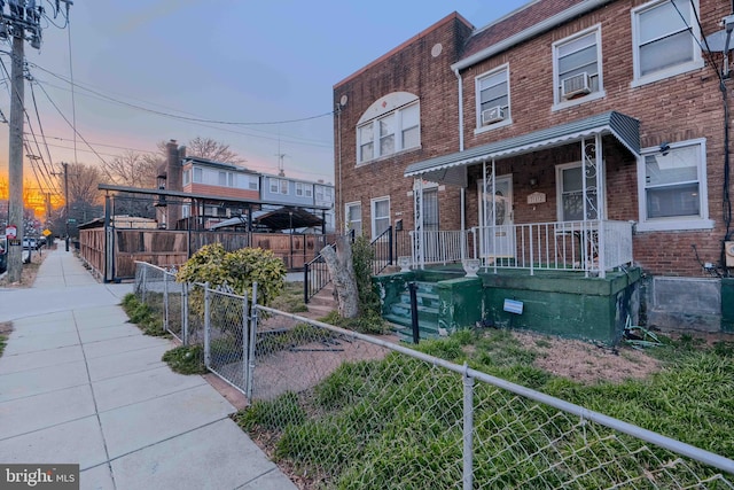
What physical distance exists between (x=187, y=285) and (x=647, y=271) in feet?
26.9

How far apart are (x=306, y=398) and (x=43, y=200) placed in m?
57.4

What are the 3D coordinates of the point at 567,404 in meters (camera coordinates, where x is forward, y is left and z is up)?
(1.30, -0.76, -0.60)

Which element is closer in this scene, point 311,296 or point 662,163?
point 662,163

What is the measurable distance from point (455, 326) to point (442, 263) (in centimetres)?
345

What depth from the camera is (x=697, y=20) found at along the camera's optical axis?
594 centimetres

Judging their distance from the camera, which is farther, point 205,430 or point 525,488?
point 205,430

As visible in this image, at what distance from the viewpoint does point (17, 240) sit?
12.2 metres

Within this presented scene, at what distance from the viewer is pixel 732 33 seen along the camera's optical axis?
18.9 ft

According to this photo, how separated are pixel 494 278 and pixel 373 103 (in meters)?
8.62

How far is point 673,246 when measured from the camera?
253 inches

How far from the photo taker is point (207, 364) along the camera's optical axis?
4.32 metres

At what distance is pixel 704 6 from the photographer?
6.20 meters

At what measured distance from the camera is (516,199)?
8.52m

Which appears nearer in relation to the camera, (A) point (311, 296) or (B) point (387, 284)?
(B) point (387, 284)

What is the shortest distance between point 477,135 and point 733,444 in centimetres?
825

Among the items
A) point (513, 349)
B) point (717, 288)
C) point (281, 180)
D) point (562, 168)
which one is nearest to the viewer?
point (513, 349)

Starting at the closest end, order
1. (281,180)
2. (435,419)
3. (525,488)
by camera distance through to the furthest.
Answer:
1. (525,488)
2. (435,419)
3. (281,180)

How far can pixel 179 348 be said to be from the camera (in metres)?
4.92

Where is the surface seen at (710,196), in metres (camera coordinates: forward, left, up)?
(6.07, -6.05, 0.85)

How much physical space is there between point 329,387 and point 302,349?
126 centimetres

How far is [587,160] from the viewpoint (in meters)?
6.87

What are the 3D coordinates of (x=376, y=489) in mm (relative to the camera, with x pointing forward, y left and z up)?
(2102, -60, -1491)
